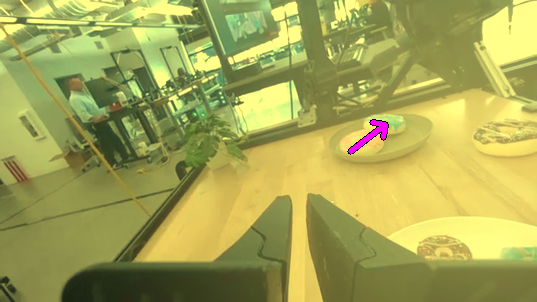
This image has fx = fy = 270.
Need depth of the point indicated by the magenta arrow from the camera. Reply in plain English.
The camera's distance to the point indicated by the magenta arrow comes out to 502 millimetres.
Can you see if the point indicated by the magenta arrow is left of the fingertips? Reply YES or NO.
NO.
